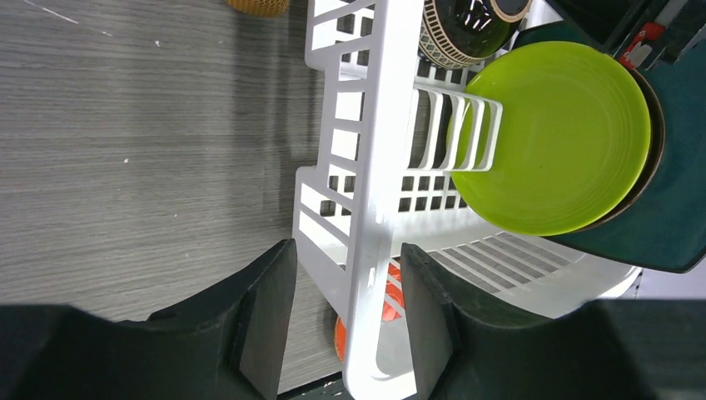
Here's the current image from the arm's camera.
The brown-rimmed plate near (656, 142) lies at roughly 25.5 cm from the camera.
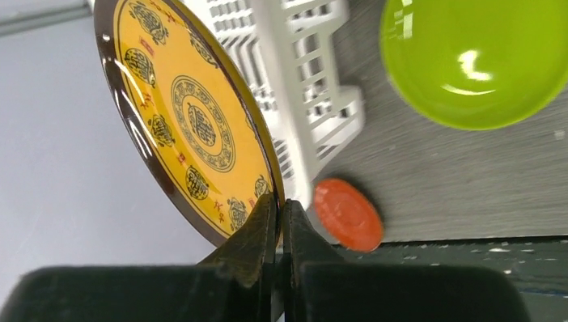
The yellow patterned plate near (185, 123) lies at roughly 19.6 cm from the camera.
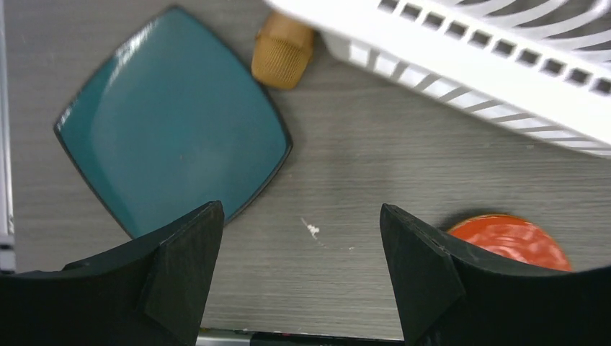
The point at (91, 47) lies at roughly 30.6 cm from the camera.
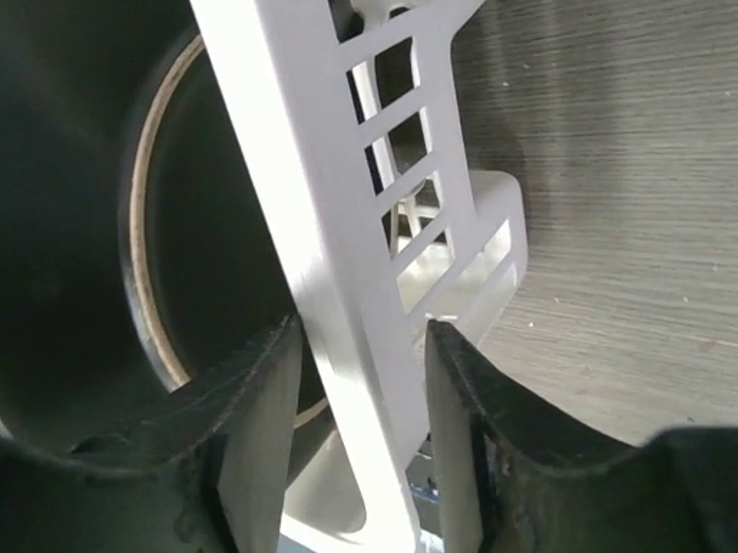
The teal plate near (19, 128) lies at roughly 12.1 cm from the camera.
